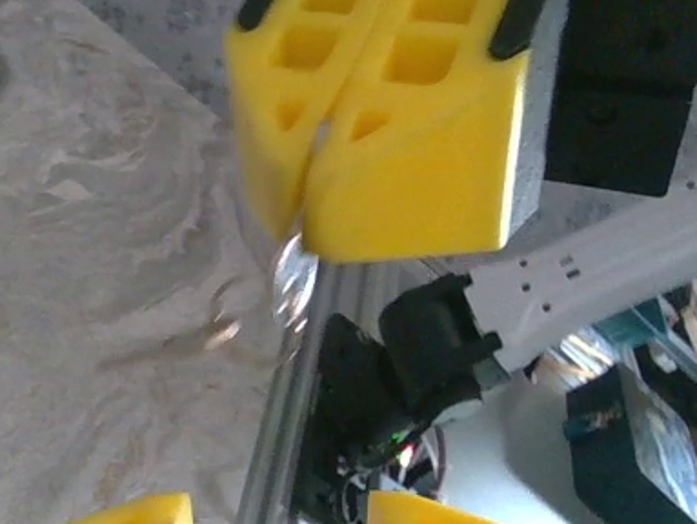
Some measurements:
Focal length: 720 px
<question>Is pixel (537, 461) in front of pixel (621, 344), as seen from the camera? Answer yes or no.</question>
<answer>Yes.</answer>
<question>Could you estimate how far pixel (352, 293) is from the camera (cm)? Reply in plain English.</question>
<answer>About 68.9 cm.</answer>
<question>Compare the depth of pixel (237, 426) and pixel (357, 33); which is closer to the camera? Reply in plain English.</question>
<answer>Pixel (357, 33).</answer>
